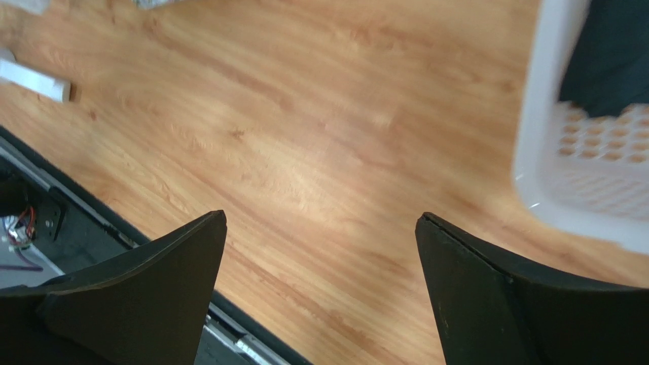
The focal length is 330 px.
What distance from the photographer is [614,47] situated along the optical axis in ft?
0.799

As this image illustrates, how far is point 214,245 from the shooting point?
13.7cm

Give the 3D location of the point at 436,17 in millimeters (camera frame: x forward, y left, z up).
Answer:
(306, -110, 155)

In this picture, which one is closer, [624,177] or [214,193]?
[624,177]

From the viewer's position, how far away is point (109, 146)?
48.6 cm

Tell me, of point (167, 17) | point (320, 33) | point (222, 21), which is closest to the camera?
point (320, 33)

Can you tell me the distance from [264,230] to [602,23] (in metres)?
0.371

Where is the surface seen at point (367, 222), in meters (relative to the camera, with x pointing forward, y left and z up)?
(0.352, -0.051, -0.045)

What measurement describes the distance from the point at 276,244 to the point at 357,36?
25.1cm

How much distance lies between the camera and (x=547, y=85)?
0.660ft

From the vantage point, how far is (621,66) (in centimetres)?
24.2

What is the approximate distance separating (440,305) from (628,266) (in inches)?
10.46

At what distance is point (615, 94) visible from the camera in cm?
24.9

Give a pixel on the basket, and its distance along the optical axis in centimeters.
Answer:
[568,175], 28.0 centimeters

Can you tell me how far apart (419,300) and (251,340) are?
228 mm

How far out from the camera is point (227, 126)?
40.5cm

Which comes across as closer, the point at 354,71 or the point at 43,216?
the point at 354,71

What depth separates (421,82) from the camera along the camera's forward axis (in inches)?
12.51
